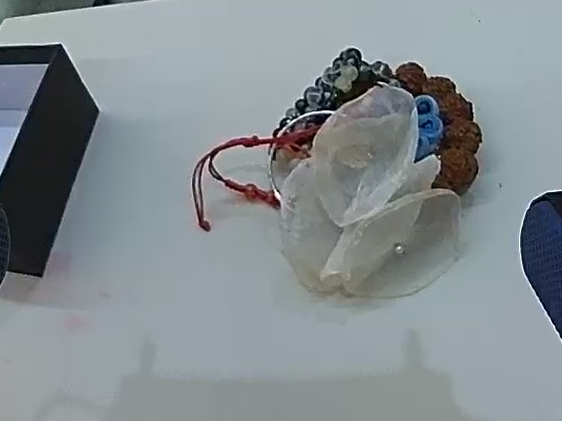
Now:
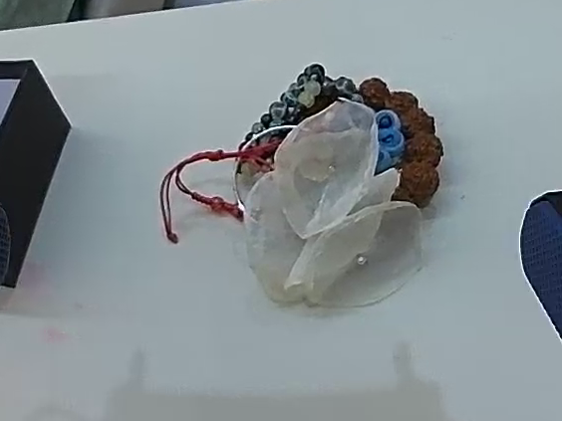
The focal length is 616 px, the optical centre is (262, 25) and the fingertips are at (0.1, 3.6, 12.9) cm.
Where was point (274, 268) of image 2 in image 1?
[309, 257]
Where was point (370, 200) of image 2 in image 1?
[409, 188]
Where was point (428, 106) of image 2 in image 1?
[465, 92]
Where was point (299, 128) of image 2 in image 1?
[337, 114]
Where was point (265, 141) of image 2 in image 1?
[301, 127]
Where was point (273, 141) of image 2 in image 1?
[310, 127]
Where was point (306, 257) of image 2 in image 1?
[343, 246]
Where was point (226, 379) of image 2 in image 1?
[256, 370]
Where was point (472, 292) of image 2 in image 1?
[505, 283]
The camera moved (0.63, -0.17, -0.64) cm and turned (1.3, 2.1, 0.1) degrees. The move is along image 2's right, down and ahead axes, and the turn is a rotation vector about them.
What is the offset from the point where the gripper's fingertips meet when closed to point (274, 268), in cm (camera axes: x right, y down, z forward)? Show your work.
Same point in image 1: (309, 257)
Lens distortion: too large to triangulate
Depth: about 25.1 cm
Right of the camera: about 0.5 cm
Down from the camera: about 10.5 cm
From the fingertips = (right, down, depth) - fingertips = (0.5, 10.5, 25.1) - (0.1, 3.6, 12.9) = (0.4, 6.9, 12.2) cm
Between the fingers? no
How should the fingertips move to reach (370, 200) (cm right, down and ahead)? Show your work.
Same point in image 1: (409, 188)
Lens distortion: too large to triangulate
Depth: about 25.0 cm
Right of the camera: about 4.5 cm
Down from the camera: about 7.4 cm
From the fingertips = (right, down, depth) - fingertips = (4.5, 7.4, 25.0) - (0.1, 3.6, 12.9) = (4.4, 3.8, 12.1) cm
Between the fingers? no
